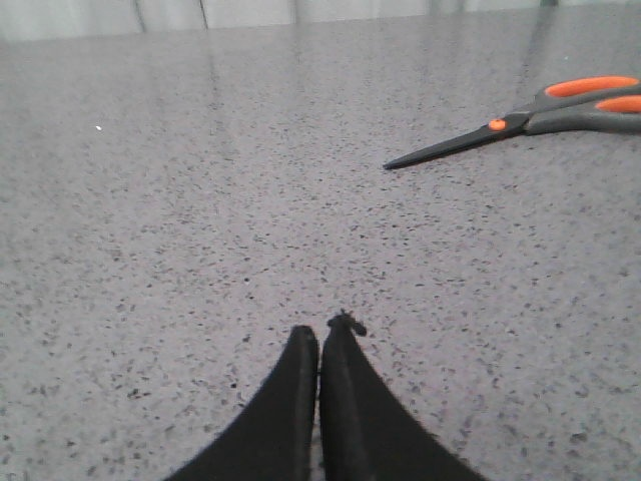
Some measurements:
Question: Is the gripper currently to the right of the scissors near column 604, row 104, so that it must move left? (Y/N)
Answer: N

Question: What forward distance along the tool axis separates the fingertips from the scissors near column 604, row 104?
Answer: 21.1 cm

